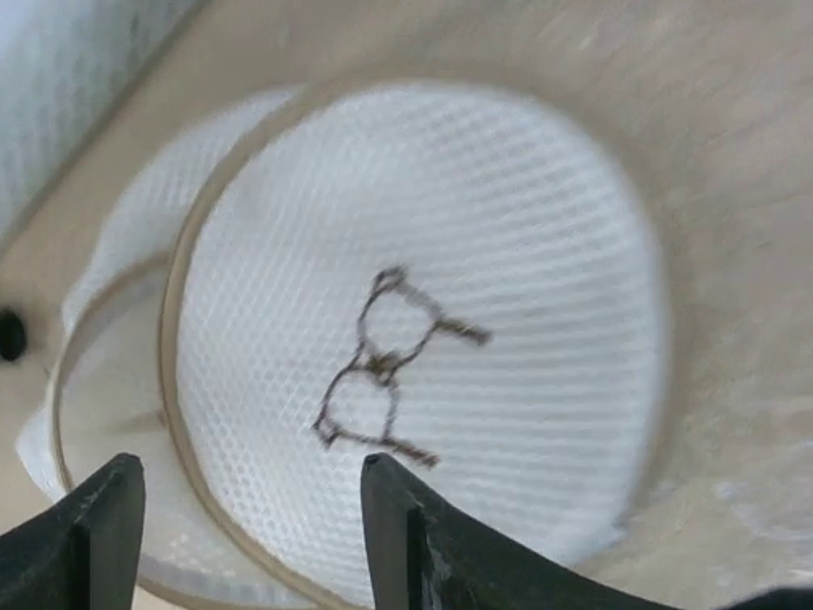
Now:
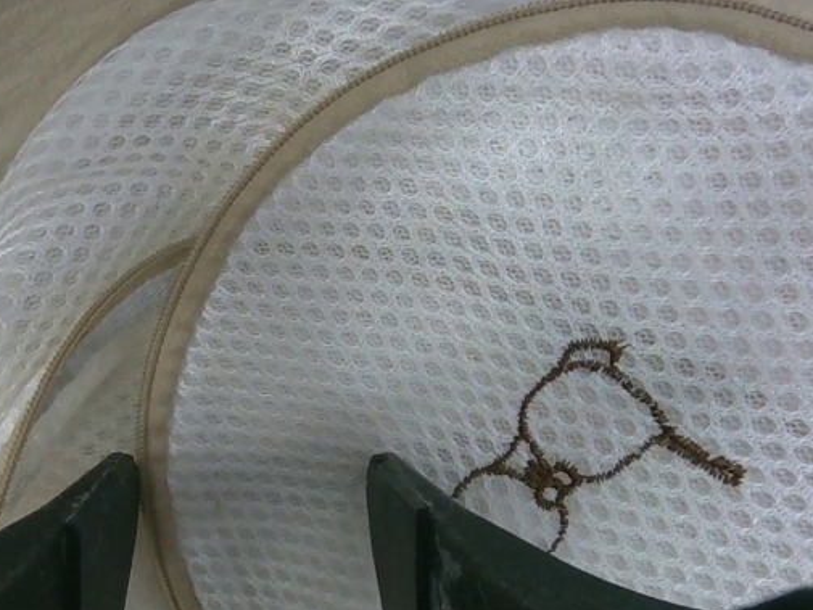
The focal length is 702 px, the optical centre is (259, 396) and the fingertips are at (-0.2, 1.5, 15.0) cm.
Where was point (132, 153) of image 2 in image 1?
[149, 212]
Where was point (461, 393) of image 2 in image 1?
[329, 317]
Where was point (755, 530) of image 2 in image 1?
[504, 371]
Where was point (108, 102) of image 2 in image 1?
[141, 191]
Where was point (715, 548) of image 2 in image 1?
[483, 389]
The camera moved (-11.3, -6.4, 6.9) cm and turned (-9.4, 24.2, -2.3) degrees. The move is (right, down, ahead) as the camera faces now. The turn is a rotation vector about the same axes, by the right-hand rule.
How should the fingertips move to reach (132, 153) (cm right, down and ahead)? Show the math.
Match in image 1: (149, 212)
Lens distortion: small
With the camera's turn undone = (149, 212) rotated by (9.4, -24.2, 2.3) degrees = (-207, 20)
Parallax in x = -207 - 132 = -339 px
Pixels from centre = -207 - 259 = -466 px
Depth = (focal length × move right - pixels from centre × move ahead) / parallax = (702 × (-11.3) - (-466) × 6.9) / (-339) = (-7932.6 - (-3215.4)) / (-339) = -4717.2 / (-339) = 13.9 cm
Right of the camera = (x - centre x) × depth / focal length = (132 - 259) × 13.9 / 702 = -2.5 cm
Down from the camera = (y - centre y) × depth / focal length = (153 - 396) × 13.9 / 702 = -4.8 cm
Offset = (right, down, depth) - fingertips = (-2.5, -4.8, 13.9) - (-0.2, 1.5, 15.0) = (-2.3, -6.3, -1.1) cm
Would the fingertips close on that exact spot? no
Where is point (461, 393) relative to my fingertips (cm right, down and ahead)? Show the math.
Match in image 1: (329, 317)
Lens distortion: small
With the camera's turn undone = (329, 317) rotated by (9.4, -24.2, 2.3) degrees = (27, 185)
Parallax in x = 27 - 461 = -434 px
Pixels from centre = 27 - 259 = -232 px
Depth = (focal length × move right - pixels from centre × move ahead) / parallax = (702 × (-11.3) - (-232) × 6.9) / (-434) = (-7932.6 - (-1600.8)) / (-434) = -6331.8 / (-434) = 14.6 cm
Right of the camera = (x - centre x) × depth / focal length = (461 - 259) × 14.6 / 702 = 4.2 cm
Down from the camera = (y - centre y) × depth / focal length = (393 - 396) × 14.6 / 702 = -0.1 cm
Offset = (right, down, depth) - fingertips = (4.2, -0.1, 14.6) - (-0.2, 1.5, 15.0) = (4.4, -1.6, -0.4) cm
Would the fingertips close on that exact spot? maybe
